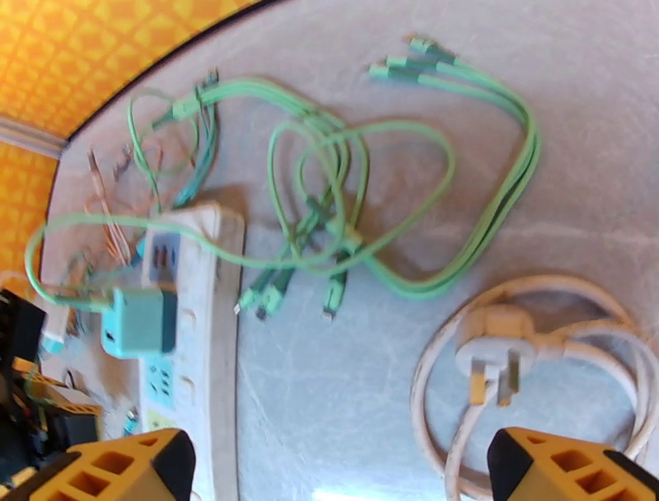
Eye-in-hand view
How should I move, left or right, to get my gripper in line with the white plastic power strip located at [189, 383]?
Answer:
left
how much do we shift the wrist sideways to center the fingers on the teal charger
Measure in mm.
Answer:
118 millimeters to the left
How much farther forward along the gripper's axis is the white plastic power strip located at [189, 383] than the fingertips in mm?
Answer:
79 millimeters
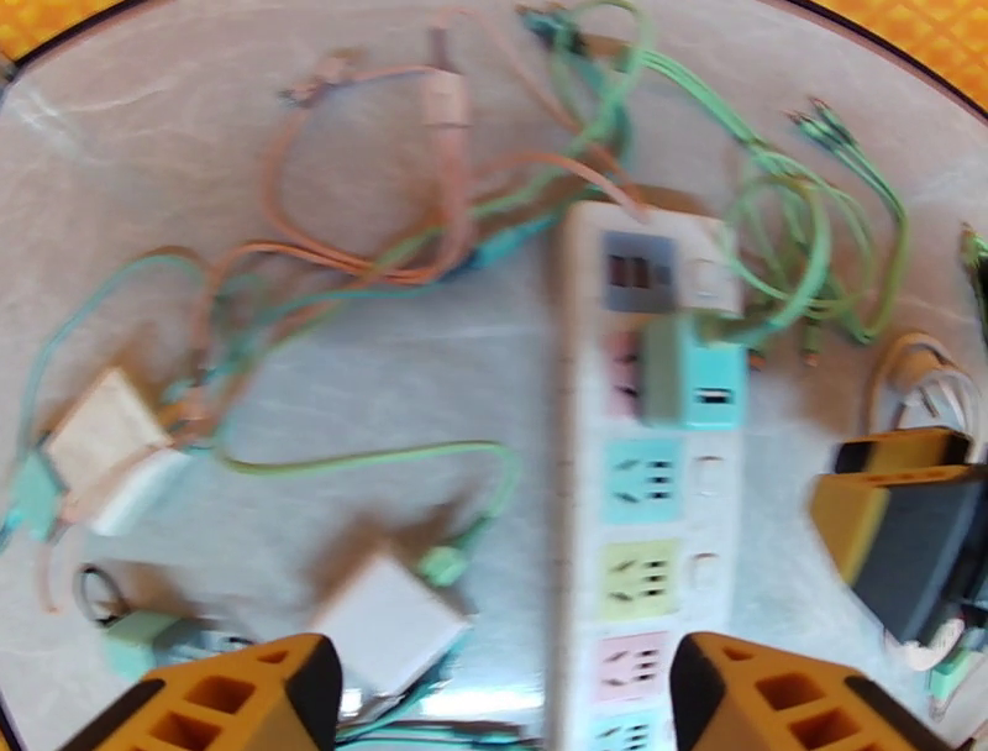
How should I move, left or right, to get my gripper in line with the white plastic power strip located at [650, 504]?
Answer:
right
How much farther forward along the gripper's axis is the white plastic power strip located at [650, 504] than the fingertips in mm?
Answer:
101 millimeters
